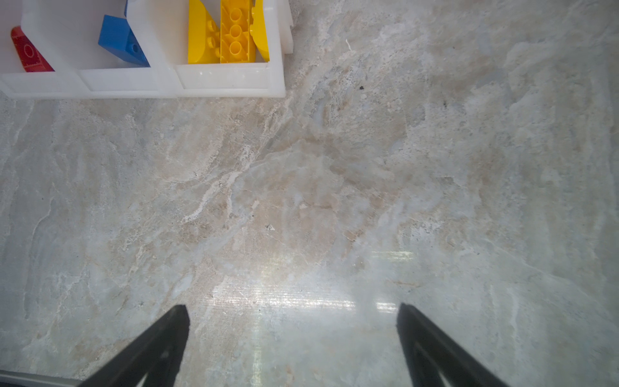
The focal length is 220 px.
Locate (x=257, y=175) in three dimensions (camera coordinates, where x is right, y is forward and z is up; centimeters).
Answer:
(-4.0, 24.3, 1.8)

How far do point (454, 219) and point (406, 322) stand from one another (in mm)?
159

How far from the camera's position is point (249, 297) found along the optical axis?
0.800 ft

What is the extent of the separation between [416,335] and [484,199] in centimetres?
18.2

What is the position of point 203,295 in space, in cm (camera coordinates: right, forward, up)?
(-10.5, 25.5, -11.2)

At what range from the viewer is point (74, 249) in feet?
0.962

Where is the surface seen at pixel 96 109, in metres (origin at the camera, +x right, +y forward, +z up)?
(-0.261, 0.287, 0.105)

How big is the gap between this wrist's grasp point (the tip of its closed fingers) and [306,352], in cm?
17.5

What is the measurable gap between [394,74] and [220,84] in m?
0.172

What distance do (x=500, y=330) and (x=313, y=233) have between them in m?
0.187

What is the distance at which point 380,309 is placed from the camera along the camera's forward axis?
0.216m

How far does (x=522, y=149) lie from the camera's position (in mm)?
194

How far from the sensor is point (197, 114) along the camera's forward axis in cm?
25.8

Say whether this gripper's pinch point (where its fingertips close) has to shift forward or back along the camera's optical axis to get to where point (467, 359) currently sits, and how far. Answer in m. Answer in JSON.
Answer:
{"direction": "back", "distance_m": 0.032}

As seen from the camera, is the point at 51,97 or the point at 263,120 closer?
the point at 263,120

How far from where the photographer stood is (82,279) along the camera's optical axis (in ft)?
0.953

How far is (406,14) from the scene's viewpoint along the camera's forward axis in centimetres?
21.3

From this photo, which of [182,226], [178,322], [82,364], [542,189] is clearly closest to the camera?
[178,322]

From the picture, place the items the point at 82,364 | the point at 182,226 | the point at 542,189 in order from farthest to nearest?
the point at 82,364
the point at 182,226
the point at 542,189

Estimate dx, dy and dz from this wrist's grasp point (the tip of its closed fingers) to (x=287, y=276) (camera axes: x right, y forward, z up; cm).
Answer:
(-0.6, 14.1, -3.4)

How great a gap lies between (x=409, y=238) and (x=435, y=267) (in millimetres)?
34

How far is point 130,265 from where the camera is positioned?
275mm

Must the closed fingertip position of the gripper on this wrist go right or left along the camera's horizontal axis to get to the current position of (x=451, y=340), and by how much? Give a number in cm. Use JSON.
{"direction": "right", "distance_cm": 5.2}

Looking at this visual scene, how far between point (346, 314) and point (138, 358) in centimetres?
19.9

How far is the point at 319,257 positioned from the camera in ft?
0.751

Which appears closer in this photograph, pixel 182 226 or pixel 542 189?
pixel 542 189

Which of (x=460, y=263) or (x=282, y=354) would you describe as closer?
(x=460, y=263)
